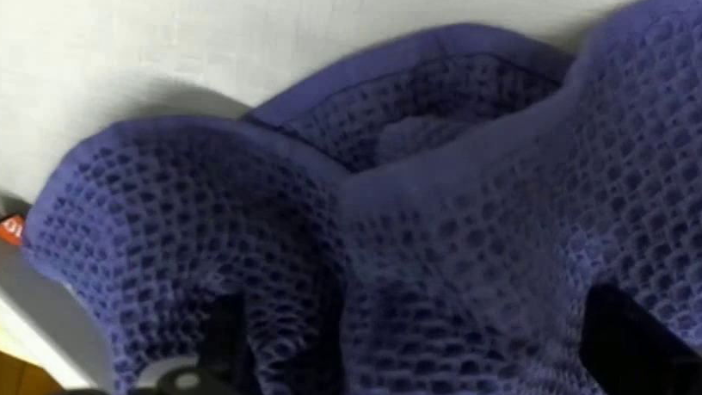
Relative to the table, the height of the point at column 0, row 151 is 0 in.
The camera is 6 in above the table.
